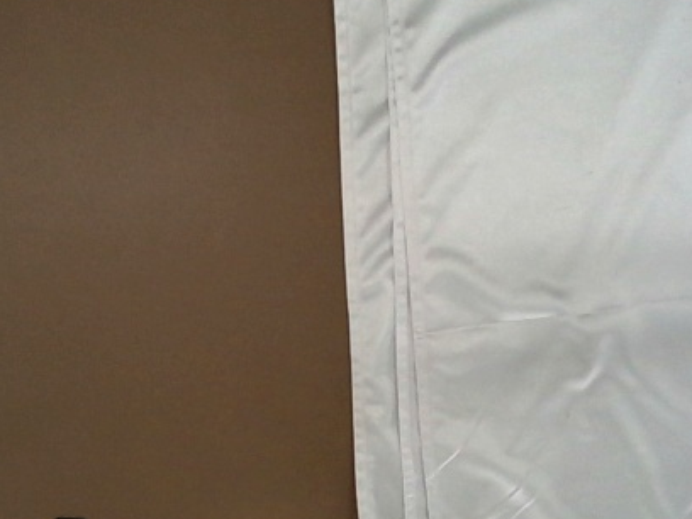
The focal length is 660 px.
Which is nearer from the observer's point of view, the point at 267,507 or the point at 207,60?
the point at 207,60

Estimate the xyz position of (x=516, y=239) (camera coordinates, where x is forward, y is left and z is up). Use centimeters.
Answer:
(57.3, -14.6, 1.6)

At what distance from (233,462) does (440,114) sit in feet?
1.172

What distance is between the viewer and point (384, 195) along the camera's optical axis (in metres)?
0.568

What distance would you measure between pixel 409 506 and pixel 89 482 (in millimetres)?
297

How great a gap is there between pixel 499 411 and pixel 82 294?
1.264ft

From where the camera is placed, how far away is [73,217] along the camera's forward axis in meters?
0.564

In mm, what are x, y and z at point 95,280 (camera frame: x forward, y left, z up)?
(570, 220, -19)

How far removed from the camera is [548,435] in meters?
0.589

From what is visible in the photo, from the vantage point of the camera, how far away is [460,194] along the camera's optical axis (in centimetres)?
56.9

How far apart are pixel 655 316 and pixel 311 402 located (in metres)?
0.313

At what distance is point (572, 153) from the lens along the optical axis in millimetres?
569

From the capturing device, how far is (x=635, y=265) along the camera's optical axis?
578 mm

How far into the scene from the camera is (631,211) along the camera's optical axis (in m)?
0.574

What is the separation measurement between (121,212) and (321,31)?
228 millimetres

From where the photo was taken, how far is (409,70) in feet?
1.832

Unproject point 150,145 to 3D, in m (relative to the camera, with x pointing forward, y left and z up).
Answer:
(0.561, 0.167, 0.097)

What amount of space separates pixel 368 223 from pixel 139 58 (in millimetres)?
236

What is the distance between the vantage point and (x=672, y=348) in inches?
23.05
